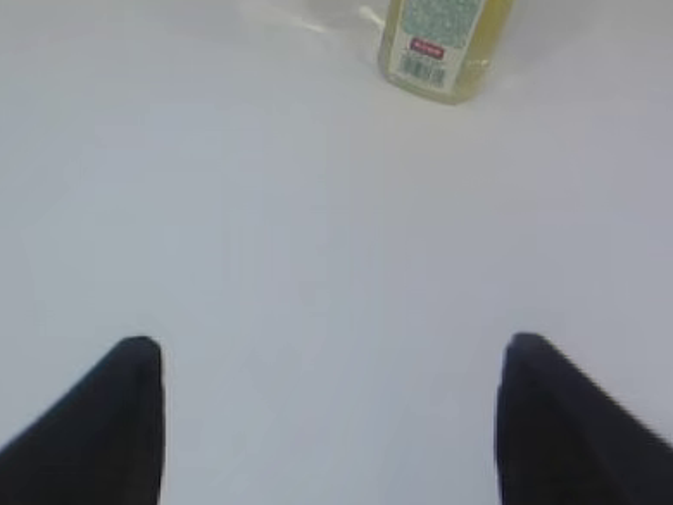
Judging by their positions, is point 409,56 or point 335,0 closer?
point 409,56

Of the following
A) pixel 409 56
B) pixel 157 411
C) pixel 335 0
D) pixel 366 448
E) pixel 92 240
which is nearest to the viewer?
pixel 157 411

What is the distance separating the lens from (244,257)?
396 millimetres

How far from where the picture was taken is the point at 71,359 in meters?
0.361

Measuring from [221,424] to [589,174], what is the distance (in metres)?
0.230

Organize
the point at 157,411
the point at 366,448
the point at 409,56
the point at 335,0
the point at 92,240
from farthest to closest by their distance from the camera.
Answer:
the point at 335,0 → the point at 409,56 → the point at 92,240 → the point at 366,448 → the point at 157,411

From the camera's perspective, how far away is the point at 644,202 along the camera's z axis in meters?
0.441

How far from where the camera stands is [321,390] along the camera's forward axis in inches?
14.39

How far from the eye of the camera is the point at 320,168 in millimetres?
429

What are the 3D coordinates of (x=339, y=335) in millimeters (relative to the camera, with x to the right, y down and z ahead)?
(1, 36, 380)

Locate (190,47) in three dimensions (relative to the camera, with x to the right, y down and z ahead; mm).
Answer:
(-82, -115, 466)

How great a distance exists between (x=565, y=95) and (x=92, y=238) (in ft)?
0.882

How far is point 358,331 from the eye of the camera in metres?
0.382

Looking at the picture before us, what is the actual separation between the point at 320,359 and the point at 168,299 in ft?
0.239

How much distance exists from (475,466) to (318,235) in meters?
0.125

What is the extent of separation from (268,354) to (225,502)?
0.063 m

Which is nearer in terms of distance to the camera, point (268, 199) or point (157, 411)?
point (157, 411)

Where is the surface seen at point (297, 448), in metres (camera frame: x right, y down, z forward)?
(-0.016, 0.079, 0.352)

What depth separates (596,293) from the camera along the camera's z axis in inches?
16.05

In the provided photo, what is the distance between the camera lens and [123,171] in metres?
0.416

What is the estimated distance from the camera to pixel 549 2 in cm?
51.9

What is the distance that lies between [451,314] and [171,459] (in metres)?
0.138
